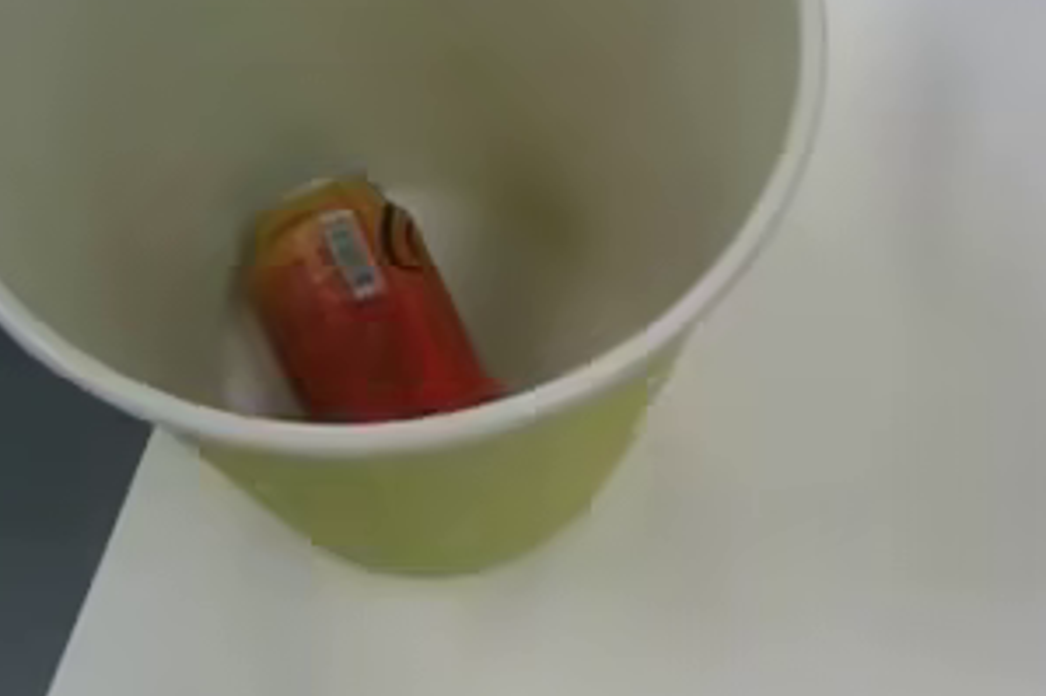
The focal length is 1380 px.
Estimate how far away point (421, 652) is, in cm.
49.3
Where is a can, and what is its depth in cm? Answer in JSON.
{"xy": [348, 295], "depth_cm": 46.2}
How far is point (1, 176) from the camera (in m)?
0.329
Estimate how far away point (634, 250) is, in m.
0.476
